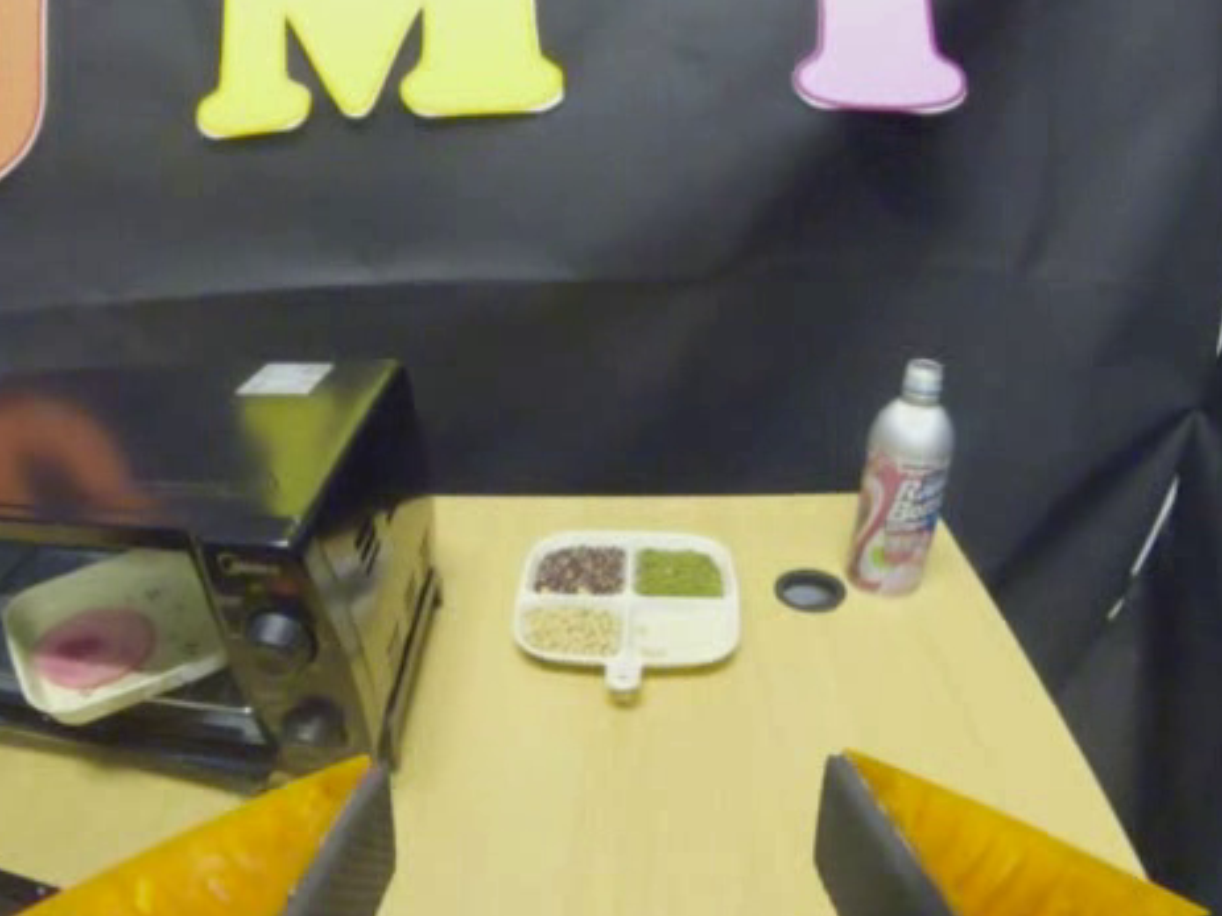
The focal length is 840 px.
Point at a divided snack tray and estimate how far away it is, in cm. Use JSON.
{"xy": [613, 624], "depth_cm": 56.4}
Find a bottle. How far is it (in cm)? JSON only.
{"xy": [917, 439], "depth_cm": 53.9}
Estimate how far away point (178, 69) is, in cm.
65.4
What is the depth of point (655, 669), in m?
0.537
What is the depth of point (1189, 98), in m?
0.623
